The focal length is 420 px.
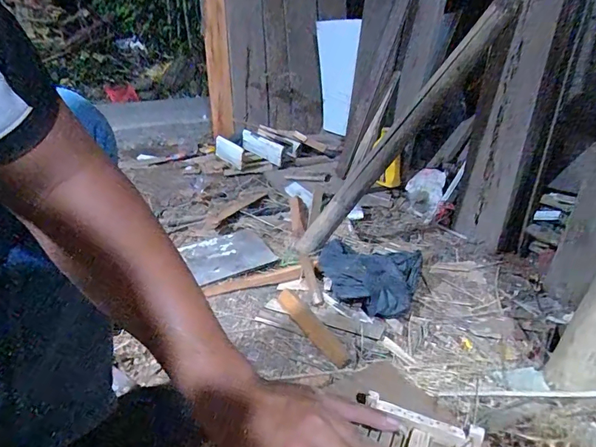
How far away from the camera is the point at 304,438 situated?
0.304 metres

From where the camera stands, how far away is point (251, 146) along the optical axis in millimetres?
1870

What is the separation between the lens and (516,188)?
1.128 meters

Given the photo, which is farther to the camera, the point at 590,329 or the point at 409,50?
the point at 409,50

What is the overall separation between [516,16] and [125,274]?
1190 mm

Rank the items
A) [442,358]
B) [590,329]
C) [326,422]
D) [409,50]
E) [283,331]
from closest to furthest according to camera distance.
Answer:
[326,422] → [590,329] → [442,358] → [283,331] → [409,50]

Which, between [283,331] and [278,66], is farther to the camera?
[278,66]

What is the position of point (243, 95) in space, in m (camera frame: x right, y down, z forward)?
(-0.281, -0.664, 2.158)

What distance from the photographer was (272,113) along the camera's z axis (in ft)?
7.131

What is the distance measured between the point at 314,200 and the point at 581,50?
81.7cm

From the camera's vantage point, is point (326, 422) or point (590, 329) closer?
point (326, 422)

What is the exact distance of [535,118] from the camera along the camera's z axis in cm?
111.7

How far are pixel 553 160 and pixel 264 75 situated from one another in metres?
1.383

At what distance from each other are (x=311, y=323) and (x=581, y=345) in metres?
0.451

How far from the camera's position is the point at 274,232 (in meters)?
1.223

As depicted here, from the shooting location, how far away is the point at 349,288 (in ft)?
2.853

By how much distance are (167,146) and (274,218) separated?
4.883 ft

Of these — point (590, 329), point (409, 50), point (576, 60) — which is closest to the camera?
point (590, 329)

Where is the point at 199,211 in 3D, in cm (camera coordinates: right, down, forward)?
(-33.2, -4.0, 141.3)

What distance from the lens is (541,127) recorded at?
1.110 meters

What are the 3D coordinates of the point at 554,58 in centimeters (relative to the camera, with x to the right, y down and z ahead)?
(63.5, -40.9, 103.3)

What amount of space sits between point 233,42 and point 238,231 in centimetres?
122.6

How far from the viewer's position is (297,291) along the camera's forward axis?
945 mm
